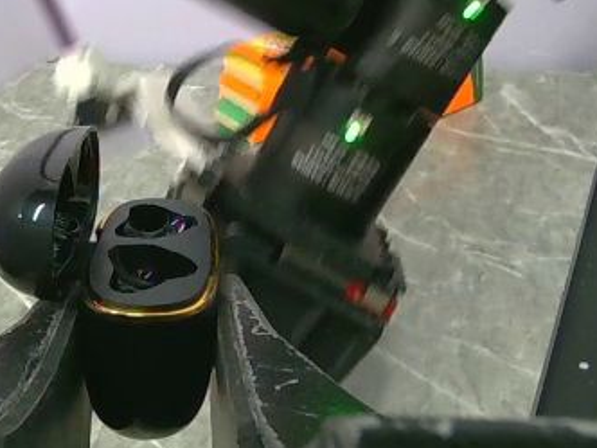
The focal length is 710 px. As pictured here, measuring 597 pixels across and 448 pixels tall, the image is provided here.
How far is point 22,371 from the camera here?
8.6 centimetres

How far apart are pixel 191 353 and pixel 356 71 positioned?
174 mm

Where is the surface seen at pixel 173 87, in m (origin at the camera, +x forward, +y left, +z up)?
(0.298, 0.054, 0.059)

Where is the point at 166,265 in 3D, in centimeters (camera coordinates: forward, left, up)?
(12.6, 2.4, -0.7)

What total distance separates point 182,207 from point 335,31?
134 mm

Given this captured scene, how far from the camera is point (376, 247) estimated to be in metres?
0.289

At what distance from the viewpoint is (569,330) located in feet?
1.391

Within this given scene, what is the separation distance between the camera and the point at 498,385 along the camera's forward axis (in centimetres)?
37.9

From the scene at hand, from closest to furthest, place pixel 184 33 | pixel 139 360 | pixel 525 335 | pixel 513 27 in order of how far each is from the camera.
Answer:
pixel 139 360 < pixel 525 335 < pixel 513 27 < pixel 184 33

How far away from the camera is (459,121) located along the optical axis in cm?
60.9

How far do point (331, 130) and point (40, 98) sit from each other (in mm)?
644

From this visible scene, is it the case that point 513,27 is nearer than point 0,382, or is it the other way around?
point 0,382

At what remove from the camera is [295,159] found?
0.896 feet

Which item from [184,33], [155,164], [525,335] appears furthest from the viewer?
[184,33]

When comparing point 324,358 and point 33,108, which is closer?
point 324,358

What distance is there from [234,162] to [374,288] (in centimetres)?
7.2

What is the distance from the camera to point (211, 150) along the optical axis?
0.921ft

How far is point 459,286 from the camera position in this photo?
17.49 inches

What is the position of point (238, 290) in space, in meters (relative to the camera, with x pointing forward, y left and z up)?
(0.129, 0.011, -0.012)

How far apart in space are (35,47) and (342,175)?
775 mm

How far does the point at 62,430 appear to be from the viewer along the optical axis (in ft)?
0.296

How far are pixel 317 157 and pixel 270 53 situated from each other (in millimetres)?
381

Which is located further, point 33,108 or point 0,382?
point 33,108
